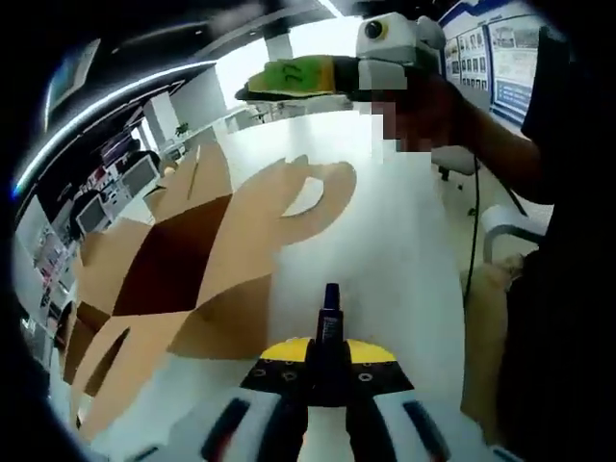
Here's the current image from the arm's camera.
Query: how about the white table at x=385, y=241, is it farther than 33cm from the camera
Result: No
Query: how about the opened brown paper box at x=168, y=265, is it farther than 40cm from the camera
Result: No
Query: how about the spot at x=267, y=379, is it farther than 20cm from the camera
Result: No
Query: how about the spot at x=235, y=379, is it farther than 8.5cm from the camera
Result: Yes
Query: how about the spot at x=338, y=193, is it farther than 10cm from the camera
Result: No
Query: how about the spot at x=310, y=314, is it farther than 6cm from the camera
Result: Yes
